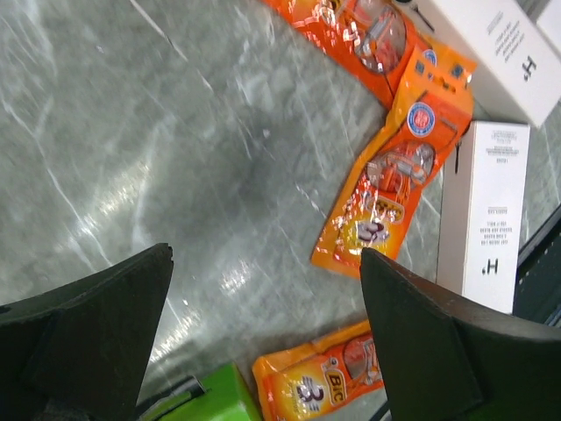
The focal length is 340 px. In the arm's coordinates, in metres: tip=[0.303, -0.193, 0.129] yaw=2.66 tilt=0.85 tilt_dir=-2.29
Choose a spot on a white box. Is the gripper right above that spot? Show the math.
White box: pixel (485, 214)
Spot straight below the gripper: (233, 225)
Offset right in the picture ≈ 0.206 m
Offset up in the picture ≈ 0.008 m
Picture right, in the arm's axes = (cos(yaw), sin(yaw)) = (cos(2.66), sin(2.66)) = (-0.886, 0.463)
Picture up, in the arm's axes = (-sin(yaw), cos(yaw)) = (-0.463, -0.886)
Move = offset right × picture right + offset up × picture up = 0.206 × (-0.886, 0.463) + 0.008 × (-0.463, -0.886) = (-0.186, 0.088) m
Target = tip + move = (0.303, -0.193) + (-0.186, 0.088) = (0.117, -0.105) m
Length of the move = √((-0.186)² + 0.088²) = 0.206 m
Lined up (within 0.02 m)? 0.206 ≥ 0.02, so no
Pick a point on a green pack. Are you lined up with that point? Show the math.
Green pack: pixel (210, 399)
Spot straight below the gripper: (233, 225)
Offset right in the picture ≈ -0.021 m
Offset up in the picture ≈ -0.116 m
Picture right, in the arm's axes = (cos(yaw), sin(yaw)) = (cos(2.66), sin(2.66)) = (-0.886, 0.463)
Picture up, in the arm's axes = (-sin(yaw), cos(yaw)) = (-0.463, -0.886)
Move = offset right × picture right + offset up × picture up = -0.021 × (-0.886, 0.463) + (-0.116) × (-0.463, -0.886) = (0.072, 0.093) m
Target = tip + move = (0.303, -0.193) + (0.072, 0.093) = (0.375, -0.100) m
Length of the move = √(0.072² + 0.093²) = 0.118 m
Lined up (within 0.02 m)? 0.118 ≥ 0.02, so no
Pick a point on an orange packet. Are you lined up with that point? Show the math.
Orange packet: pixel (387, 193)
Spot straight below the gripper: (233, 225)
Offset right in the picture ≈ 0.120 m
Offset up in the picture ≈ 0.025 m
Picture right, in the arm's axes = (cos(yaw), sin(yaw)) = (cos(2.66), sin(2.66)) = (-0.886, 0.463)
Picture up, in the arm's axes = (-sin(yaw), cos(yaw)) = (-0.463, -0.886)
Move = offset right × picture right + offset up × picture up = 0.120 × (-0.886, 0.463) + 0.025 × (-0.463, -0.886) = (-0.118, 0.033) m
Target = tip + move = (0.303, -0.193) + (-0.118, 0.033) = (0.185, -0.160) m
Length of the move = √((-0.118)² + 0.033²) = 0.123 m
Lined up (within 0.02 m)? 0.123 ≥ 0.02, so no
